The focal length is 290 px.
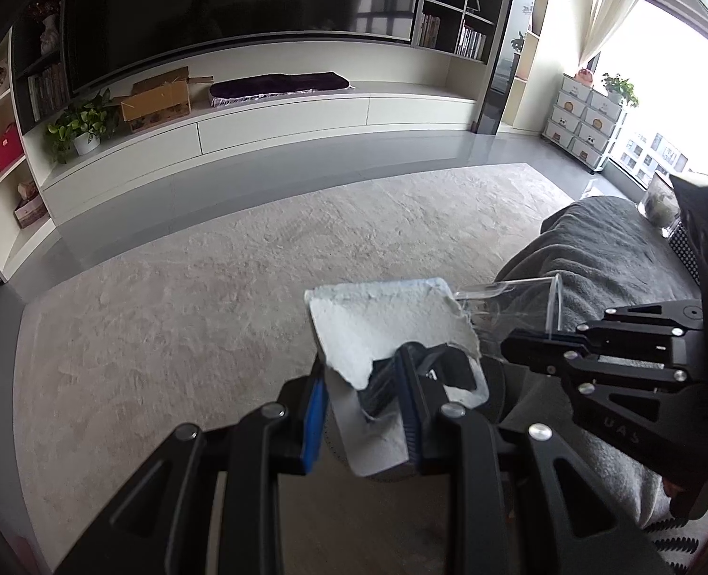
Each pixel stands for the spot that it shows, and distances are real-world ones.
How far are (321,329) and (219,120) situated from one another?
1348 mm

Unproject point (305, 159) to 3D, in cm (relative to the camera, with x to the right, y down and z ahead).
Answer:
(-22.2, -57.7, 121.3)

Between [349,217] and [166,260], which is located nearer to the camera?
[166,260]

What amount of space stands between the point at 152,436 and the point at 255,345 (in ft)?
1.10

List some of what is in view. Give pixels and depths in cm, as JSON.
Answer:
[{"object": "torn white foam tray", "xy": [385, 322], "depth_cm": 12.1}, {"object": "cup", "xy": [518, 303], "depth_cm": 16.5}, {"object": "long white cabinet", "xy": [267, 128], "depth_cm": 119.9}]

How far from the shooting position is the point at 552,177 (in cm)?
153.1

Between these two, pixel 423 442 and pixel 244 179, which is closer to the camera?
pixel 423 442

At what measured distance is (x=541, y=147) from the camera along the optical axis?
6.360 feet

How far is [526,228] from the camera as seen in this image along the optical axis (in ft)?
3.40

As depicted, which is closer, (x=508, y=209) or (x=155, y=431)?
(x=155, y=431)

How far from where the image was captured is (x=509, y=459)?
0.06 m

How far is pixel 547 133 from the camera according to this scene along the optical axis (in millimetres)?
2073

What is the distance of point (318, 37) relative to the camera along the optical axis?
93.2 centimetres

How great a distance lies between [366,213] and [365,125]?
2.625 ft

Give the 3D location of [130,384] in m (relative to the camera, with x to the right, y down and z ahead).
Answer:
(-0.536, 0.232, 0.515)

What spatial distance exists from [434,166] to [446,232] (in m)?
0.54

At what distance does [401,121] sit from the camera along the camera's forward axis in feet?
4.98

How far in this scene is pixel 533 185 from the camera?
4.343 ft
